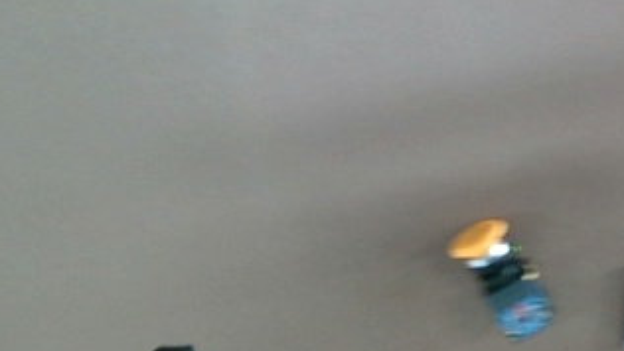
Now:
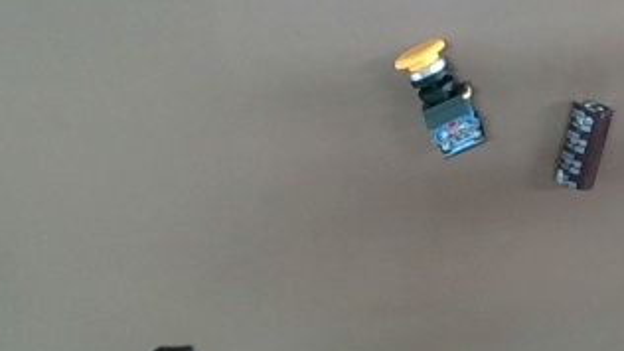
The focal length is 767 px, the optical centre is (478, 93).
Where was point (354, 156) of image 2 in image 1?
[415, 347]
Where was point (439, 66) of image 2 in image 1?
[499, 250]
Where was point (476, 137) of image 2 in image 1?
[546, 317]
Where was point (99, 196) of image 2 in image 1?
out of view
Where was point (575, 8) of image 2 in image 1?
out of view
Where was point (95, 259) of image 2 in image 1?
out of view
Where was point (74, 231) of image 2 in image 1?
out of view
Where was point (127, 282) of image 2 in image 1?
out of view
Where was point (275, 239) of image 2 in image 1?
out of view
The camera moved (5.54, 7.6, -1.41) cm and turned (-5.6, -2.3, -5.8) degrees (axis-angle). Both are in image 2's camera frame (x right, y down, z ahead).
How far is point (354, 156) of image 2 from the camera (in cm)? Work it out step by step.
In image 1: (415, 347)
Lens distortion: small
Without the rotation = (415, 347) rotated by (5.6, 2.3, 5.8) degrees = (426, 260)
Shift in y = 260 − 156 = 104 px
Pixels from centre = 260 − 93 = 167 px
Depth = (focal length × move down − pixels from centre × move ahead) / shift = (767 × 7.6 − 167 × (-1.41)) / 104 = (5829.2 − (-235.47)) / 104 = 6064.67 / 104 = 58.3 cm
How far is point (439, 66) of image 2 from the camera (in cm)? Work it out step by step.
In image 1: (499, 250)
Lens distortion: small
Without the rotation = (499, 250) rotated by (5.6, 2.3, 5.8) degrees = (517, 176)
Shift in y = 176 − 66 = 110 px
Pixels from centre = 176 − 93 = 83 px
Depth = (focal length × move down − pixels from centre × move ahead) / shift = (767 × 7.6 − 83 × (-1.41)) / 110 = (5829.2 − (-117.03)) / 110 = 5946.23 / 110 = 54.1 cm
